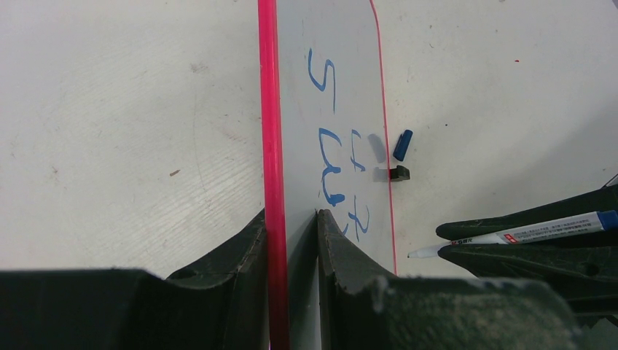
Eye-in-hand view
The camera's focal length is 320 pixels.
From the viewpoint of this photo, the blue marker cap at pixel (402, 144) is 41.0 cm away.
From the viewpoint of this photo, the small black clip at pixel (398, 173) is 39.2 cm away.
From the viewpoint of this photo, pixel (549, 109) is 46.5 cm away.
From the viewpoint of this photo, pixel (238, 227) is 36.7 cm away.
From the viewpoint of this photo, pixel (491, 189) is 43.5 cm away.
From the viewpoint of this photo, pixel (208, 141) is 37.1 cm away.
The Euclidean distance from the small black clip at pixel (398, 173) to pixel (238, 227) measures 20.4 cm.
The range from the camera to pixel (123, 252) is 34.3 cm.
